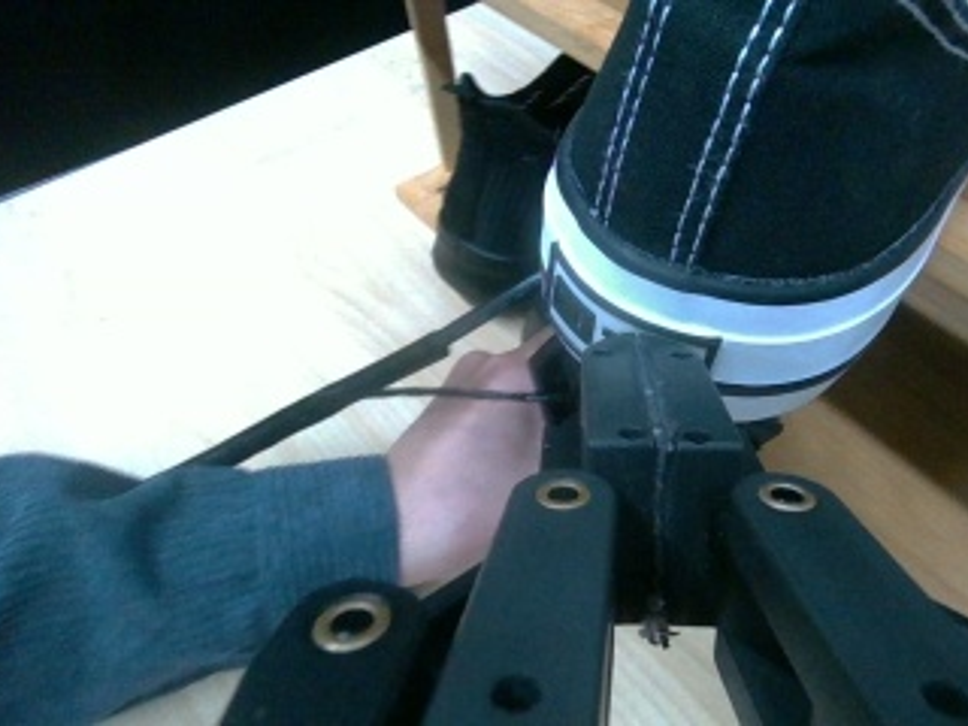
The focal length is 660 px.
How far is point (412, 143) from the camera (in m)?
0.486
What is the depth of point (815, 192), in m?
0.136
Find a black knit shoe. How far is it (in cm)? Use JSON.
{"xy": [512, 125], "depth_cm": 30.5}
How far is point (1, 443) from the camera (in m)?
0.345
